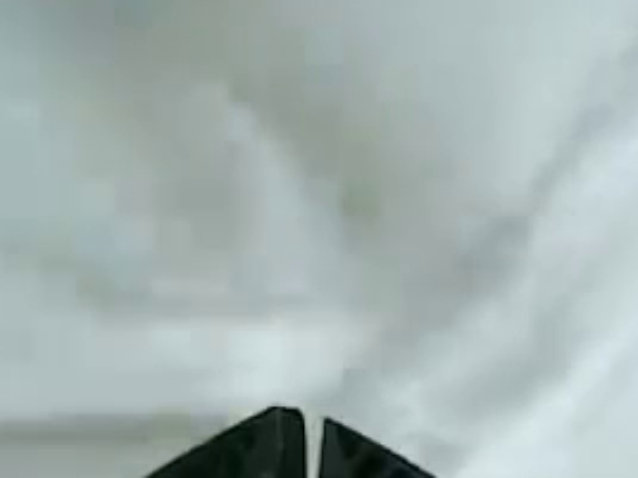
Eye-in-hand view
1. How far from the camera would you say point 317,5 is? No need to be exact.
Point 317,5 sits about 14 cm away.
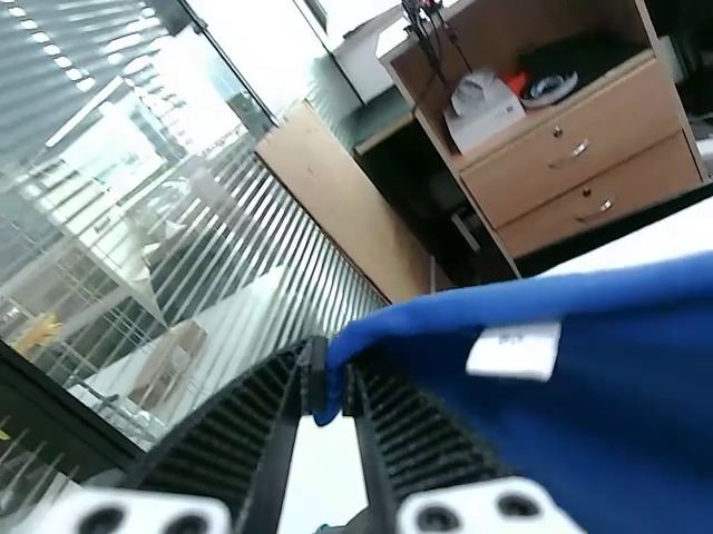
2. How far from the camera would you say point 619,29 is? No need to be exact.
Point 619,29 sits about 155 cm away.
